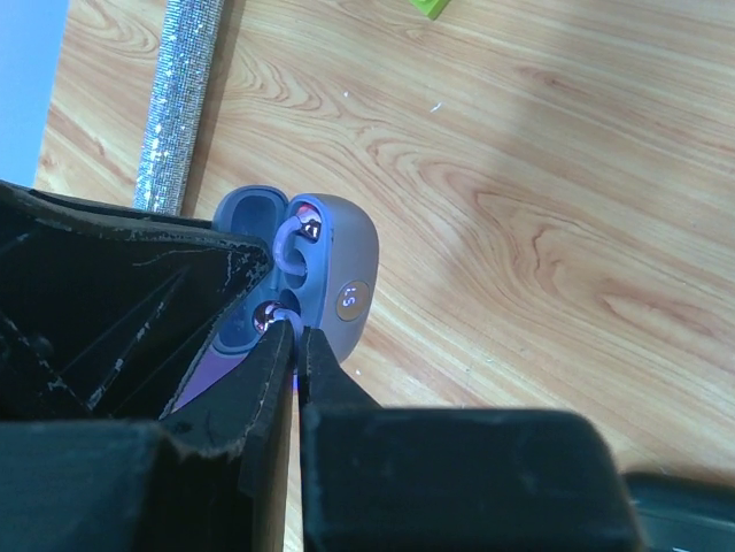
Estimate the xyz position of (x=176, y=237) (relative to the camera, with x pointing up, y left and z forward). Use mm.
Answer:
(10, 52, 128)

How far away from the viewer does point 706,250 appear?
0.239 meters

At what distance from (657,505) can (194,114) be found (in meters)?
0.372

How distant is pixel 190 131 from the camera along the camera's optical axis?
36.9 cm

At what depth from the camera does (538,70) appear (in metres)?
0.266

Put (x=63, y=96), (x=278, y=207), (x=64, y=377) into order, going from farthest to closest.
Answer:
(x=63, y=96) > (x=278, y=207) > (x=64, y=377)

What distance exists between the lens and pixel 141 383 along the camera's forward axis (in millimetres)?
126

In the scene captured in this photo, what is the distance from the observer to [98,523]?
0.028m

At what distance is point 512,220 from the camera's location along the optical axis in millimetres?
279

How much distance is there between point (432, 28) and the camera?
29.1 cm

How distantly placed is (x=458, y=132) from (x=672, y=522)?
0.217m

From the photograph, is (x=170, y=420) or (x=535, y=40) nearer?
(x=170, y=420)

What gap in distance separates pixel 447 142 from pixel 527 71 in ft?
0.178

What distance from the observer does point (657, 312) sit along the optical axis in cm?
25.0

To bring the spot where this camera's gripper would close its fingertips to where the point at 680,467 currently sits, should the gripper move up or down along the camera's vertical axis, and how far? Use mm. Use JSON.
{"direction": "down", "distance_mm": 74}

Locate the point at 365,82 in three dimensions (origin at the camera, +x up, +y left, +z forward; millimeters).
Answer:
(124, 2, 315)

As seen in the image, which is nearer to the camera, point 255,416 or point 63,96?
point 255,416

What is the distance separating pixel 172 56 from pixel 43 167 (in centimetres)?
28.4

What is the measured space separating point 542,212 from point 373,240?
0.464 ft

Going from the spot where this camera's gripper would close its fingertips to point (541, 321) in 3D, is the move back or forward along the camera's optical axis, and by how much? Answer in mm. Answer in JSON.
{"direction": "forward", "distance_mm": 128}

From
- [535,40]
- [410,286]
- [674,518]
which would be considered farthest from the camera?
[410,286]

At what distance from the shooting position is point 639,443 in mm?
258

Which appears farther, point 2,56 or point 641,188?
point 2,56

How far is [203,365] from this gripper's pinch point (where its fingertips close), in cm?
3.6

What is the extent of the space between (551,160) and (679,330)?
10.2 centimetres

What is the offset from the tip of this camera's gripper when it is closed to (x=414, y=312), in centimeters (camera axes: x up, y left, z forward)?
(-0.5, -4.9, 16.3)

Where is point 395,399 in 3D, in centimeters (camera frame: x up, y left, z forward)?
(-8.0, -1.7, 32.3)
